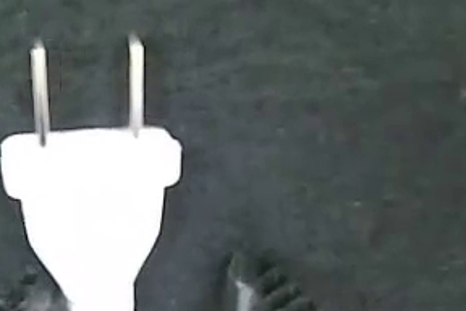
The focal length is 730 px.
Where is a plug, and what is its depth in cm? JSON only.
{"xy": [94, 198], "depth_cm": 10.0}
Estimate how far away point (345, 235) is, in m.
0.117
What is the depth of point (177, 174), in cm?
10.7
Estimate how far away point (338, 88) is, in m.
0.105
